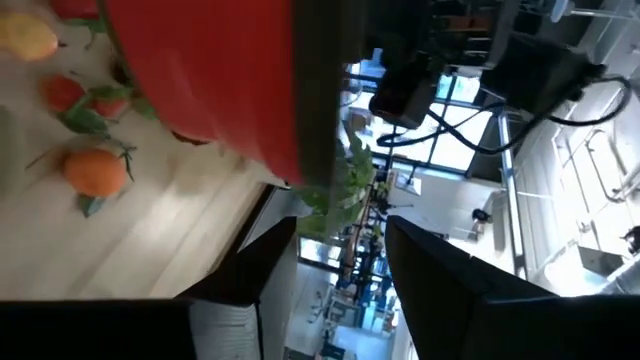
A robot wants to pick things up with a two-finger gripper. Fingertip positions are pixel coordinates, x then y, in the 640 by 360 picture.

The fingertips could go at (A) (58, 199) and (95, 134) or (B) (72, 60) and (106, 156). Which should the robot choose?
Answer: A

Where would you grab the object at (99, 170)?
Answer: [[70, 203], [96, 135]]

